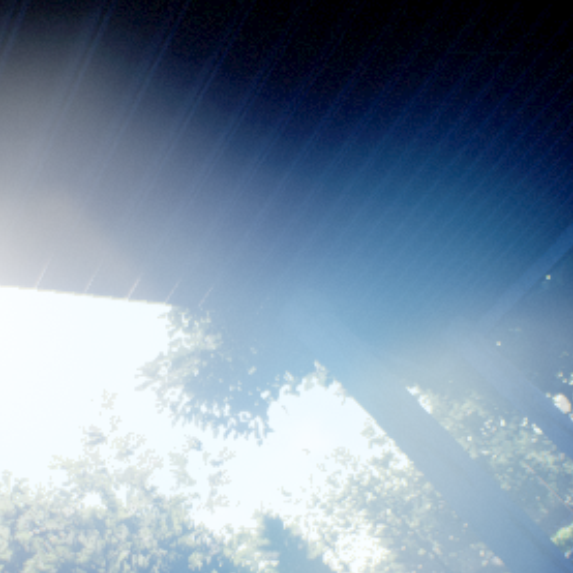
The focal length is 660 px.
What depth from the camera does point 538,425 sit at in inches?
219

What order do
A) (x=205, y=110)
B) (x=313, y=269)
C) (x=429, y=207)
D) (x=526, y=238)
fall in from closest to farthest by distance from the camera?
(x=205, y=110) < (x=313, y=269) < (x=429, y=207) < (x=526, y=238)

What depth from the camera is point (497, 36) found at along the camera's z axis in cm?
358

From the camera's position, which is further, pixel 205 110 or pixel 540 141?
pixel 540 141

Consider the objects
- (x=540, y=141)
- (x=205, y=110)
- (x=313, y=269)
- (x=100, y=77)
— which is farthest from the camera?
(x=540, y=141)

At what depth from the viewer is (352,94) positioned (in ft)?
10.3

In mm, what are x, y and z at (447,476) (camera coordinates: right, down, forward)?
(803, 973, 3357)

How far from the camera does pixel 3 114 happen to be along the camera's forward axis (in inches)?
81.9

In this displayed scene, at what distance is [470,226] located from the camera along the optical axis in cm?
489

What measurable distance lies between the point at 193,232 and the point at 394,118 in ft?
3.72

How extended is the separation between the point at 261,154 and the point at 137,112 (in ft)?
2.30

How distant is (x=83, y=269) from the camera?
2.71 m

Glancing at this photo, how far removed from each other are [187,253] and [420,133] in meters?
1.40

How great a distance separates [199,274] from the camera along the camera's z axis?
10.6ft

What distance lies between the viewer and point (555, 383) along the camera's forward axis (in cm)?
3670

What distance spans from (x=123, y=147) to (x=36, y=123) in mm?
363

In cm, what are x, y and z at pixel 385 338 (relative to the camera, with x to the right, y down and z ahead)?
(86, 51, 617)

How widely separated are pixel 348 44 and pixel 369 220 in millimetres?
1197

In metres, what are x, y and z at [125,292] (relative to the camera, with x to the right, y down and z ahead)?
(-0.74, 0.04, 2.97)

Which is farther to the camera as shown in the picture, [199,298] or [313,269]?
[313,269]

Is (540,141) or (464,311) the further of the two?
(464,311)

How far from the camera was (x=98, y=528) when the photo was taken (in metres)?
33.0

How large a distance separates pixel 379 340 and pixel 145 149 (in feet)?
13.0
